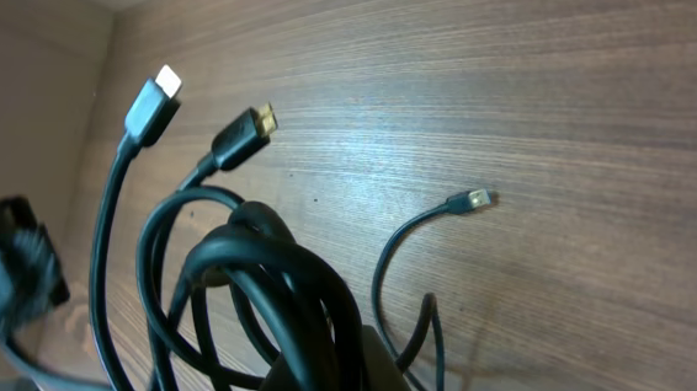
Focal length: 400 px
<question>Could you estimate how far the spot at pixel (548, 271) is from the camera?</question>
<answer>From where the picture was taken, the spot at pixel (548, 271) is about 27.4 cm away.</answer>
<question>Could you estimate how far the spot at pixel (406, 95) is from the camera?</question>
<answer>From where the picture was taken, the spot at pixel (406, 95) is about 36.5 cm away.</answer>
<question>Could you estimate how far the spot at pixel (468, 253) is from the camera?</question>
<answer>From where the picture was taken, the spot at pixel (468, 253) is about 30.8 cm away.</answer>
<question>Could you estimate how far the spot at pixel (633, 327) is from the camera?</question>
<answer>From where the picture was taken, the spot at pixel (633, 327) is about 24.2 cm away.</answer>
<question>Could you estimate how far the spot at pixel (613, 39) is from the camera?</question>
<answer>From where the picture was taken, the spot at pixel (613, 39) is about 27.3 cm away.</answer>
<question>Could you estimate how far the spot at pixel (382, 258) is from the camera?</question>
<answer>From where the picture was taken, the spot at pixel (382, 258) is about 35.1 cm away.</answer>
